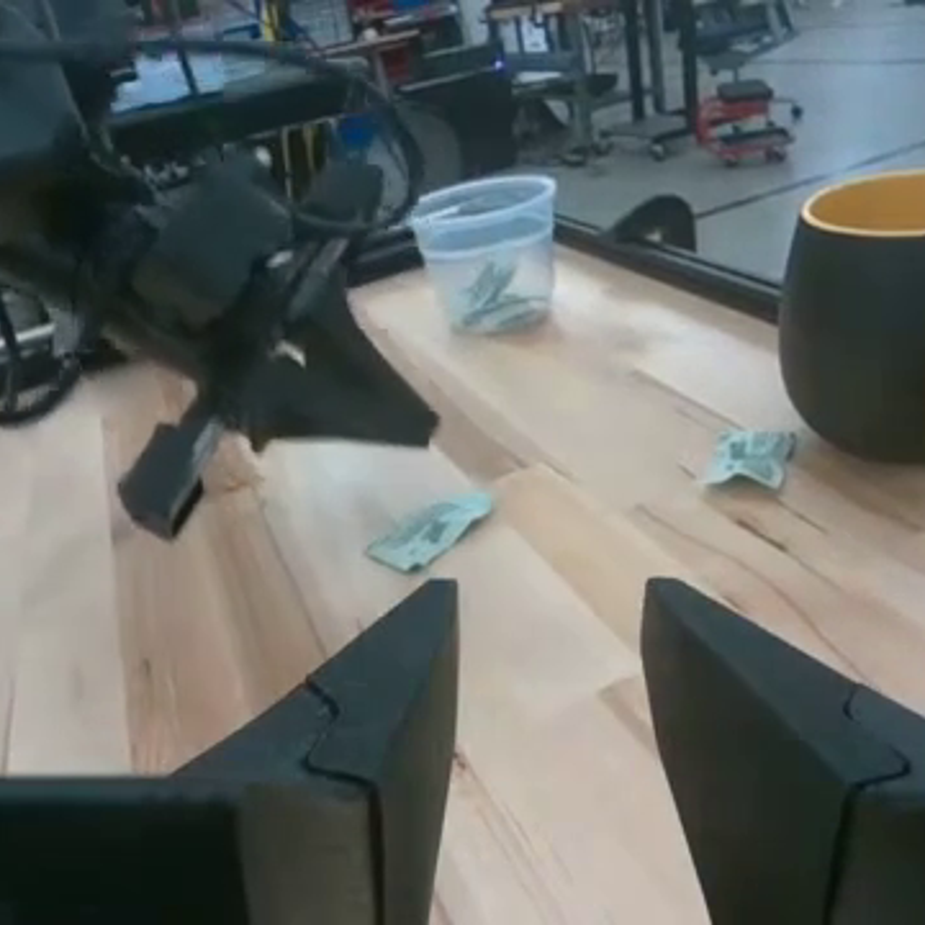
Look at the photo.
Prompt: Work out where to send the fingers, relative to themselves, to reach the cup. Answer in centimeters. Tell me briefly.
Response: You'd move 15.6 centimetres to the right, 0.3 centimetres up and 21.7 centimetres forward.

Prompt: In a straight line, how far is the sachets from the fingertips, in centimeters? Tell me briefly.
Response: 28.1 centimetres, roughly.

